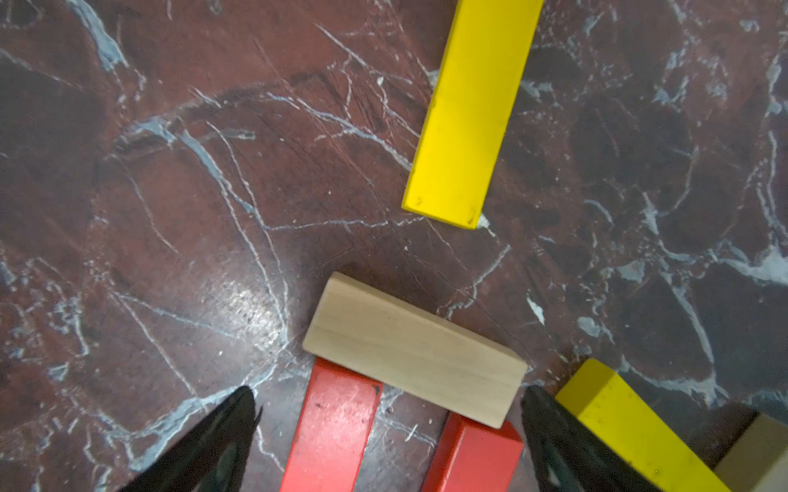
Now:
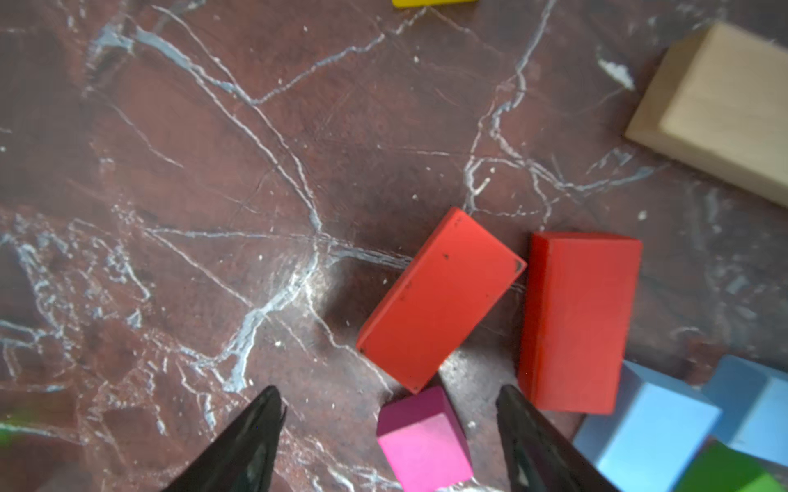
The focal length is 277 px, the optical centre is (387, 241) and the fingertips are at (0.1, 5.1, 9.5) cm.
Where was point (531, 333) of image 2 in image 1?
[432, 481]
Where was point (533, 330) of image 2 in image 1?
[435, 480]
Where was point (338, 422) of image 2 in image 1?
out of view
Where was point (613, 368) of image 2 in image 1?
out of view
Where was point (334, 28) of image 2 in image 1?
[352, 202]
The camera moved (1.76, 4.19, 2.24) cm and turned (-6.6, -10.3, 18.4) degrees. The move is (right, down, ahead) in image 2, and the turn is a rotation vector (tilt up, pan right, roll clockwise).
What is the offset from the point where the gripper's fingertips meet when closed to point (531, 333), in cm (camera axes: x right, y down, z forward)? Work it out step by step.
Same point in image 1: (432, 481)
Lens distortion: small, but non-square pixels can throw off triangulation
Depth ≈ 10.4 cm
Right of the camera ≈ 5.4 cm
Down from the camera ≈ 3.2 cm
Offset = (right, down, depth) − fingertips = (5.4, 3.2, 10.4) − (0.1, 5.1, 9.5) = (5.3, -1.9, 0.9) cm
Between the fingers? no
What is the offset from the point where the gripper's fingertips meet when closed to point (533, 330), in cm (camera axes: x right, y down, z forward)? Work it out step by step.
Same point in image 1: (435, 480)
Lens distortion: small, but non-square pixels can throw off triangulation
Depth ≈ 10.3 cm
Right of the camera ≈ 5.4 cm
Down from the camera ≈ 3.1 cm
Offset = (right, down, depth) − fingertips = (5.4, 3.1, 10.3) − (0.1, 5.1, 9.5) = (5.3, -2.0, 0.8) cm
Between the fingers? no
